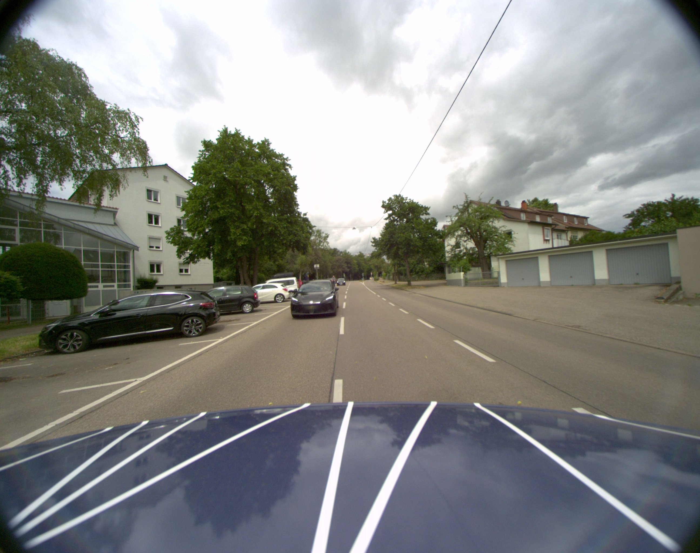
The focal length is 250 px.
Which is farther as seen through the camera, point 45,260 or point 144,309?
point 45,260

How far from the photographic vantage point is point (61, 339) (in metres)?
6.09

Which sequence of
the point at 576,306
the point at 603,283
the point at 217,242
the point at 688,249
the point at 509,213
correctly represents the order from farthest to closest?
the point at 509,213 > the point at 217,242 > the point at 603,283 > the point at 688,249 > the point at 576,306

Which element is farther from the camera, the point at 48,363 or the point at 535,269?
the point at 535,269

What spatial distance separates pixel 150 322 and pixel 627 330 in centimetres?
1267

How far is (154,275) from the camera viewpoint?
1027 inches

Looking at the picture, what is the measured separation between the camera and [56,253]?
12519 millimetres

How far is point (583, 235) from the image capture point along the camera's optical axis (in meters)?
37.7

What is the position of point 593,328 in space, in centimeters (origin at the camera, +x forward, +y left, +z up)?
(673, -663, -135)

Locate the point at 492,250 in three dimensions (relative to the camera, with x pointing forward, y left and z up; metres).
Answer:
(25.62, -14.72, 3.02)

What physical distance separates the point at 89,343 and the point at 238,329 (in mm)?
3662

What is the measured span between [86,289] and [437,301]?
19989mm

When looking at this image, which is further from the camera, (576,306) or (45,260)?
(45,260)

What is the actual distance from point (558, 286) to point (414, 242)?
11.3m

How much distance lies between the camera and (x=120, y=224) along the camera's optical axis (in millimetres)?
24139

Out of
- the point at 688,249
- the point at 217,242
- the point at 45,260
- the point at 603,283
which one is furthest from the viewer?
the point at 217,242

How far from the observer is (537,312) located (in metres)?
9.45

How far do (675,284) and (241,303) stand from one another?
2134cm

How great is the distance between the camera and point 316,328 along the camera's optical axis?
329 inches

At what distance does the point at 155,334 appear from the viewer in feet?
22.3

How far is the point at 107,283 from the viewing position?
22434 mm

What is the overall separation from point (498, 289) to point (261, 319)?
1748 cm

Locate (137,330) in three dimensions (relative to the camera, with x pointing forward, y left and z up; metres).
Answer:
(6.66, 5.80, -1.39)
